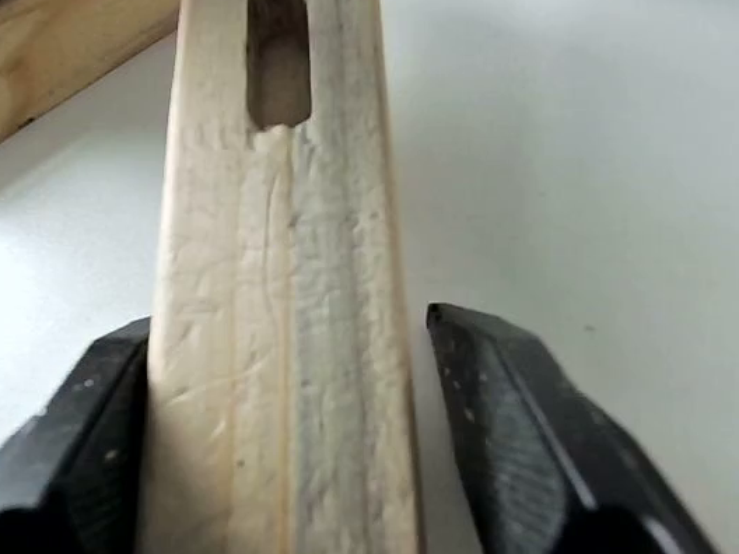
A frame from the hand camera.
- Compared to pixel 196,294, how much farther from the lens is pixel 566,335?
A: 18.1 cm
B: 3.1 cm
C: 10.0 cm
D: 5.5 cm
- B
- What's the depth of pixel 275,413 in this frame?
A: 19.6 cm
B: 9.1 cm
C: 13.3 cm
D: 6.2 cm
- D
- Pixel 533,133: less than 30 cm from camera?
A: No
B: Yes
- B
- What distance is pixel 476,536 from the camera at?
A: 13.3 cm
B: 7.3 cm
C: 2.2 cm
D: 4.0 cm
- B
